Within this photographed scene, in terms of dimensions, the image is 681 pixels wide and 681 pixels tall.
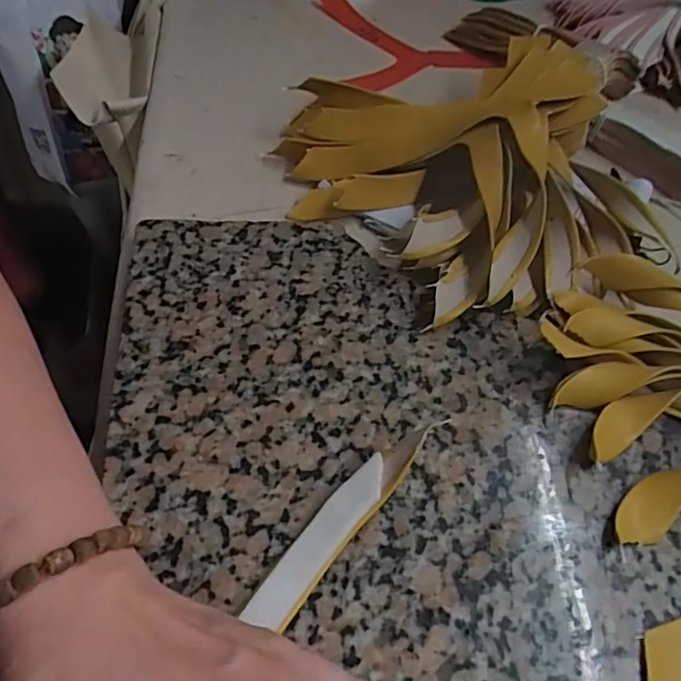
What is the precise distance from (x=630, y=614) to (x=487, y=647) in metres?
0.069

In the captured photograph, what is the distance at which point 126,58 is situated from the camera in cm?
57.0

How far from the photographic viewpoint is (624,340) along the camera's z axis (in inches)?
13.10

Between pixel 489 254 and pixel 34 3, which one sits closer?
pixel 489 254

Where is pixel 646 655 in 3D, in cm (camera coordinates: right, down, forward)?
(13.0, 13.4, 25.1)

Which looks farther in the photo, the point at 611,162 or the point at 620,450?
the point at 611,162

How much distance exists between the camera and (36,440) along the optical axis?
22.4 centimetres

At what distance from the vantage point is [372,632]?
0.806ft

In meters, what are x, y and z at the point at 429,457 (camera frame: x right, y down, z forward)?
(0.045, 0.059, 0.299)

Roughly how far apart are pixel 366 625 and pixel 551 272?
9.09 inches

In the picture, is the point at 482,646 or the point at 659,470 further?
the point at 659,470

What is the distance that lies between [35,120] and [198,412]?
0.551 metres

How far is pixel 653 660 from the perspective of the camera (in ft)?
0.819

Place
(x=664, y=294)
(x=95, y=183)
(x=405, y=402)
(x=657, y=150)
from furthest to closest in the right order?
1. (x=95, y=183)
2. (x=657, y=150)
3. (x=664, y=294)
4. (x=405, y=402)

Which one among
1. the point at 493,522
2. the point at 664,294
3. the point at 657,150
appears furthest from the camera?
the point at 657,150

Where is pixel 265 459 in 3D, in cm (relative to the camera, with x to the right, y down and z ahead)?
(-3.7, 5.8, 28.8)

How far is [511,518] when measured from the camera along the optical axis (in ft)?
0.929

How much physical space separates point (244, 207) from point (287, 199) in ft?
0.112

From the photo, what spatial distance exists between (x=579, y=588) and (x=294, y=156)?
0.340 meters

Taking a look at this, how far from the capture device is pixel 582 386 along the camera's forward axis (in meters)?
0.323

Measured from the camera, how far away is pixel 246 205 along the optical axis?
1.379 ft

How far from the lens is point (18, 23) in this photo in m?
0.614

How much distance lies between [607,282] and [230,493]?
0.261 m
